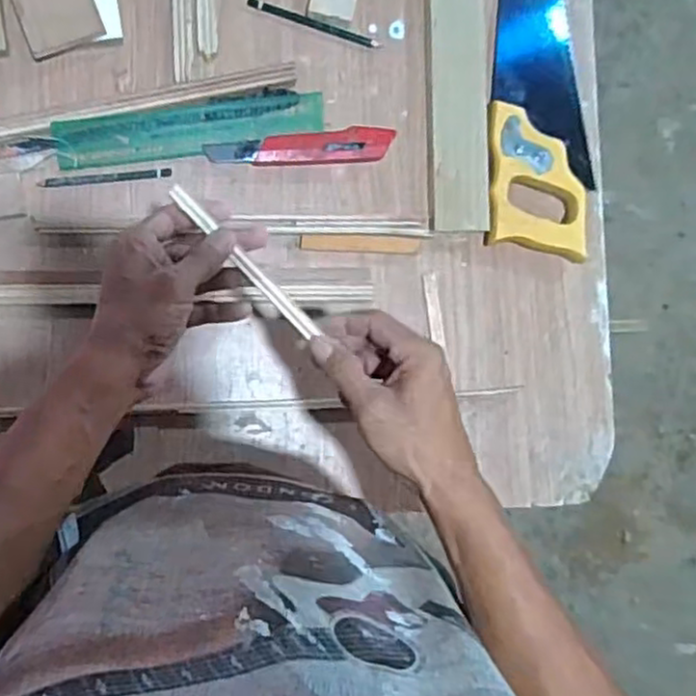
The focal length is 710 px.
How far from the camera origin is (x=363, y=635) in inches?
12.40

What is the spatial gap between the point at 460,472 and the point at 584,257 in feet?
1.128

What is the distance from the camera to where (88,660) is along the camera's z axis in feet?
0.833

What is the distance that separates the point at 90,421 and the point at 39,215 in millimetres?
308

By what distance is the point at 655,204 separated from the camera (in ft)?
5.202

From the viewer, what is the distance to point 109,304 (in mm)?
423

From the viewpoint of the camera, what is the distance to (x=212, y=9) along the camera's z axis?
0.657m

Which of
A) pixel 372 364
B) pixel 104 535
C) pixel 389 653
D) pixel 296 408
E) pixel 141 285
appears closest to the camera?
pixel 389 653

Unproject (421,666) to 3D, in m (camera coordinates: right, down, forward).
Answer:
(0.028, 0.132, 0.305)

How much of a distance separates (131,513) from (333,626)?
14.2 cm

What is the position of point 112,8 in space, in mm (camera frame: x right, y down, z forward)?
(-223, -318, 629)

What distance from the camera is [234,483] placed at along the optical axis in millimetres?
442

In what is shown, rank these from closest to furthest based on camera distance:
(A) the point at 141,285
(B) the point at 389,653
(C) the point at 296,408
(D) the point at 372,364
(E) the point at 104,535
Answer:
1. (B) the point at 389,653
2. (E) the point at 104,535
3. (A) the point at 141,285
4. (D) the point at 372,364
5. (C) the point at 296,408

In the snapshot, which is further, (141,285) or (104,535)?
(141,285)

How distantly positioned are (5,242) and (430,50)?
17.52 inches

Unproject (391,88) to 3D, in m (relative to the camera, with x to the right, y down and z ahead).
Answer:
(0.037, -0.256, 0.700)

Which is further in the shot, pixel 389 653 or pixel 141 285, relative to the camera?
pixel 141 285

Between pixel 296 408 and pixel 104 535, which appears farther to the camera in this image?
pixel 296 408

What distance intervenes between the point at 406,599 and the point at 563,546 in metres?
1.248

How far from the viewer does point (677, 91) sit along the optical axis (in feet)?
5.193

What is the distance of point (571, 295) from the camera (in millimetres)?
735

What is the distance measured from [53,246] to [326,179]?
26.6 centimetres

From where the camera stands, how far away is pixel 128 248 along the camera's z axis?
433 mm
